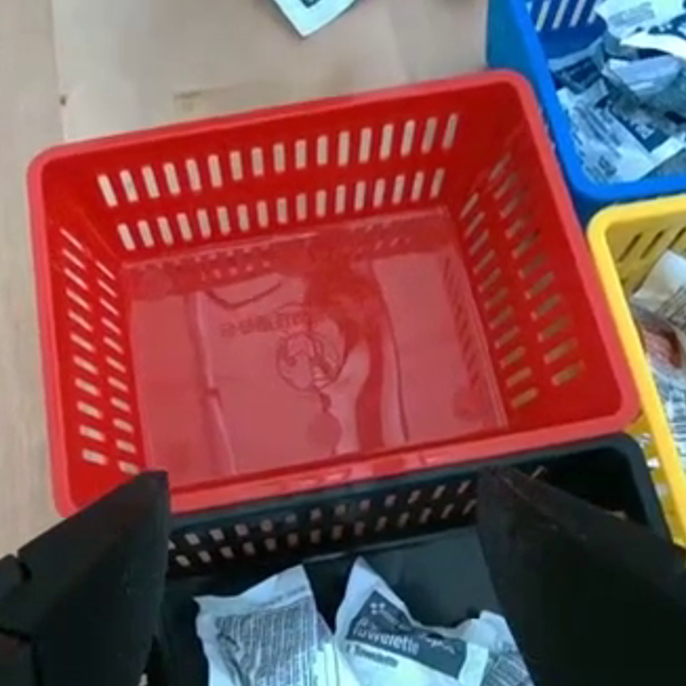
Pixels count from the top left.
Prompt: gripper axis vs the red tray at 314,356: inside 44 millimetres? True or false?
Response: true

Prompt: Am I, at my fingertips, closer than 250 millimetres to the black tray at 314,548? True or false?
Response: true

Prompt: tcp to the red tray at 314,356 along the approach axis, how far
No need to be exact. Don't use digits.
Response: one hundred thirty millimetres

